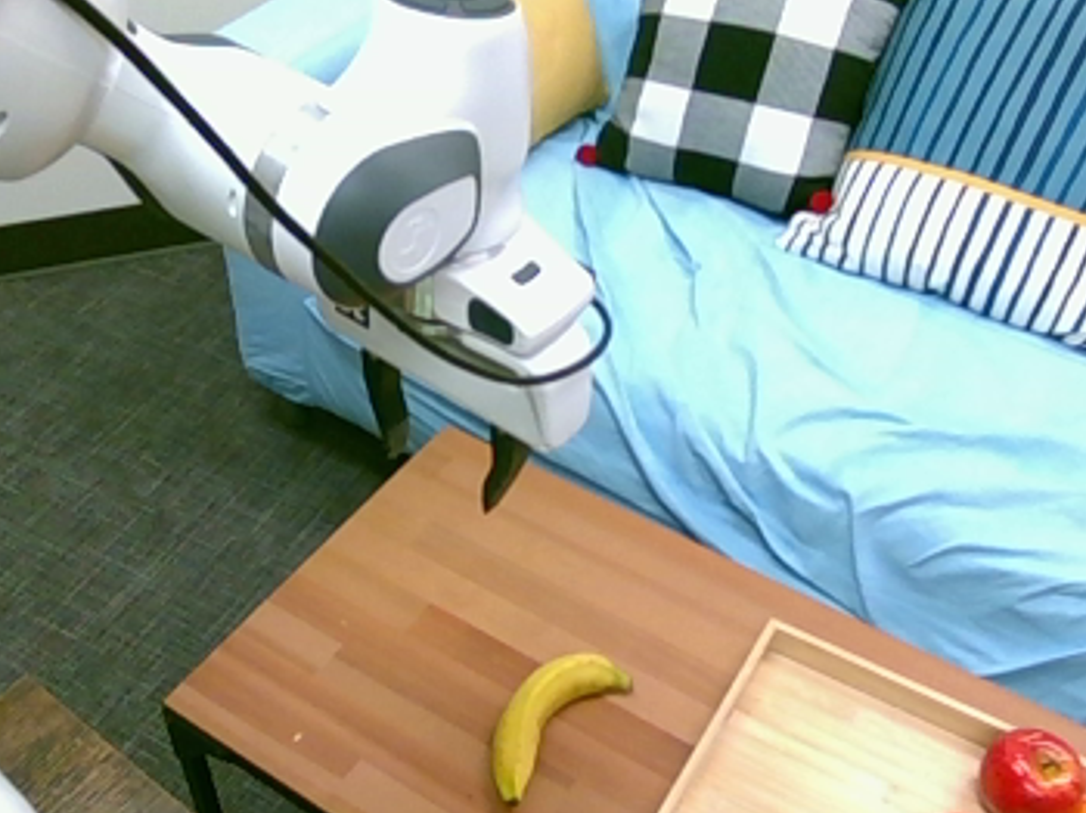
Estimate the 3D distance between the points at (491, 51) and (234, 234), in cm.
16.0
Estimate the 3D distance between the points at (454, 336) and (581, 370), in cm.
8.5
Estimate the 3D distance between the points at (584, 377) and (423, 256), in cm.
16.4
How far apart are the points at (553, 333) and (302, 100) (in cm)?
19.3
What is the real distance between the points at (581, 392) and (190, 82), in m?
0.287
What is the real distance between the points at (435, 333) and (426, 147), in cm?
18.7
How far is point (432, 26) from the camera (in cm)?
61.4
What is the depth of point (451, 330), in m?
0.776
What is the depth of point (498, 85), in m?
0.638
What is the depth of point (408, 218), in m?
0.603
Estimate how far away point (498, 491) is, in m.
0.853
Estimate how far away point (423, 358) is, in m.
0.808
